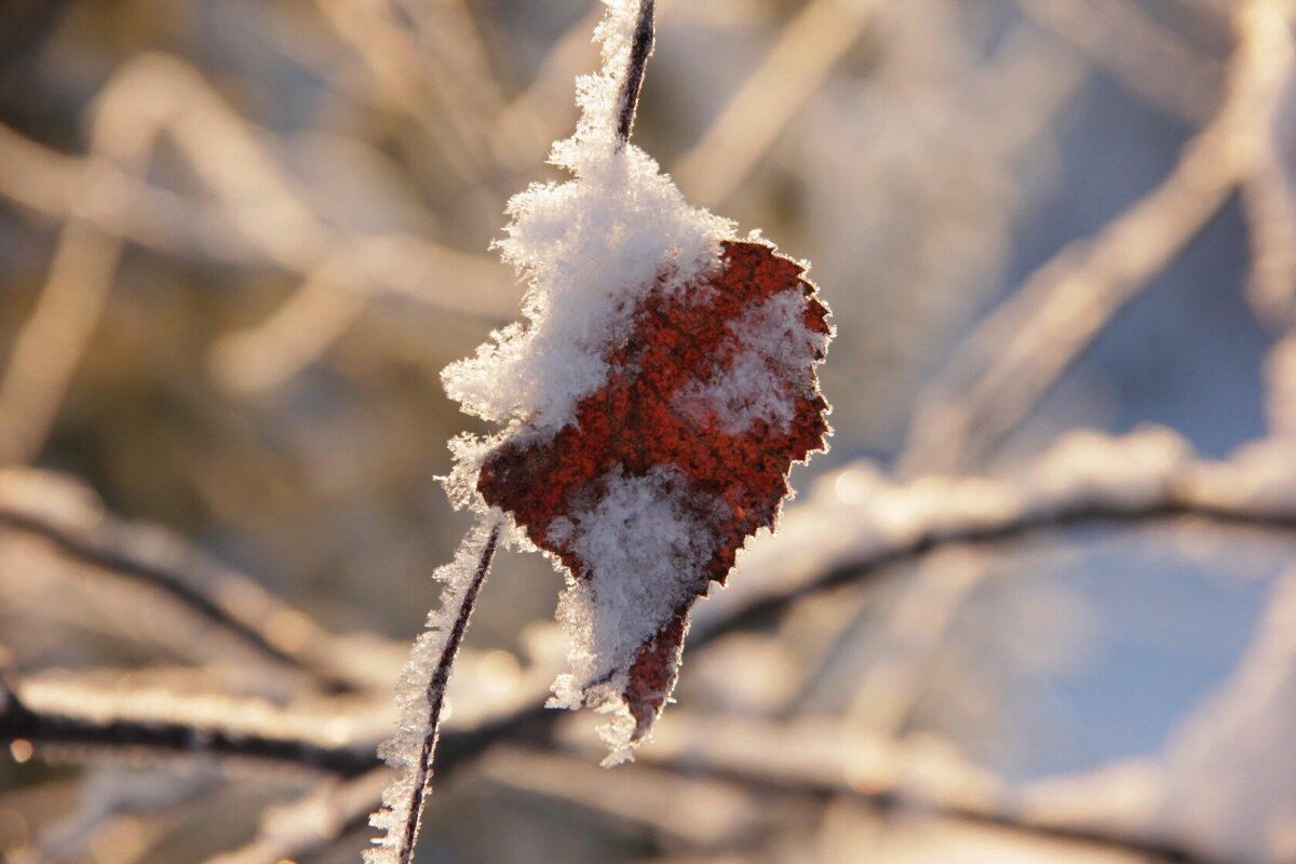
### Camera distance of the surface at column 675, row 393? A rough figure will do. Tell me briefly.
That's 9 cm.

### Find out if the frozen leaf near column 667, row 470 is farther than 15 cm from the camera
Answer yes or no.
no

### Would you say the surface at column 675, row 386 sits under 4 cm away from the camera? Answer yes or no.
no

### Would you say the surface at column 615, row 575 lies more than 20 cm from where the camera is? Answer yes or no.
no

